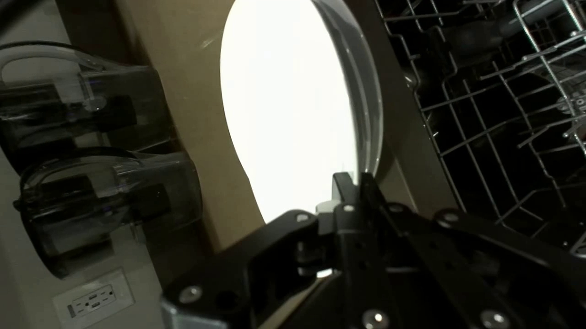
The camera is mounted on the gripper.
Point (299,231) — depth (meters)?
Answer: It's 0.113 m away.
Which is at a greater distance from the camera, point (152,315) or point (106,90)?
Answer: Point (106,90) lies farther out.
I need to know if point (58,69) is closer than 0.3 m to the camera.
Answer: no
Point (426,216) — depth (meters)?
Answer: Estimated at 0.221 m.
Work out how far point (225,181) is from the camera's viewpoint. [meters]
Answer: Around 0.510 m.
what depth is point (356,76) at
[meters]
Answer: Close to 0.175 m.
